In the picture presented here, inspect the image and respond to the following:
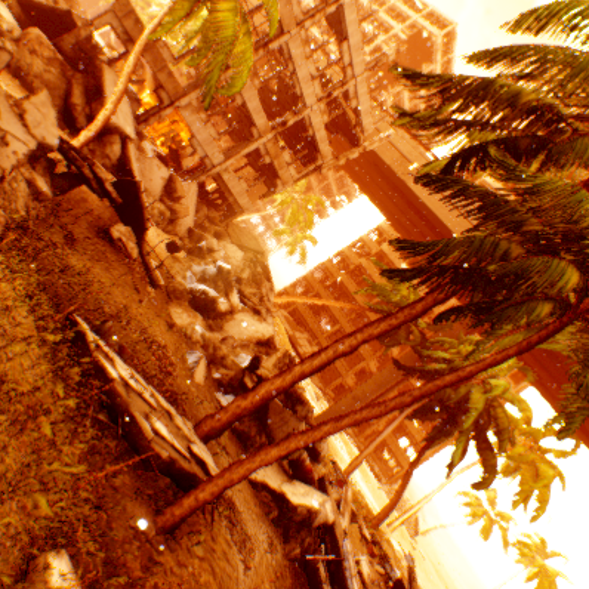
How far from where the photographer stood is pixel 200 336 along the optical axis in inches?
594

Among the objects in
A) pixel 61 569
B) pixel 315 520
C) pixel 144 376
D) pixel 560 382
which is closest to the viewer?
pixel 61 569

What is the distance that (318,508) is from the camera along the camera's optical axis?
42.0ft

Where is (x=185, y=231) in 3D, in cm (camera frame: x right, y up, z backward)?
(-532, 319, -2304)

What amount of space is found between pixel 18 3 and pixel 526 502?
4342cm

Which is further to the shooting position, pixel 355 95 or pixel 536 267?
pixel 355 95

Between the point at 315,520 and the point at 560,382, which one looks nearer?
the point at 315,520

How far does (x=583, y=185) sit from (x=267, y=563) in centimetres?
994

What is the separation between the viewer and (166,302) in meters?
15.4

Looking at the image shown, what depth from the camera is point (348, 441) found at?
45218 mm

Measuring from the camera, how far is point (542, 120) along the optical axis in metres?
9.08

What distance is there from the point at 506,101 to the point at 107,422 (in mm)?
8863

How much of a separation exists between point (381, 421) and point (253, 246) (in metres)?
29.5

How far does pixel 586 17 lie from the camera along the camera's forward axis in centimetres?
721

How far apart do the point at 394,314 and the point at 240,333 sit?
896 cm

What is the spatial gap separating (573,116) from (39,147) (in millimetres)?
11279

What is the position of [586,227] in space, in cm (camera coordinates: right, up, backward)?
(410, 97, -651)

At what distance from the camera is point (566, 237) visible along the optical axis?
22.0 feet

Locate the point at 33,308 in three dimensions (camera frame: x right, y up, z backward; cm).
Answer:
(-418, -18, -771)

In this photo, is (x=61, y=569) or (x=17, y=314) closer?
(x=61, y=569)

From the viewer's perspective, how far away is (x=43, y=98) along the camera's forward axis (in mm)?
11050

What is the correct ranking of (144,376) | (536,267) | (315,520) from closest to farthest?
(536,267) < (144,376) < (315,520)

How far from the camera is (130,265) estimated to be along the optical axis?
45.3 feet
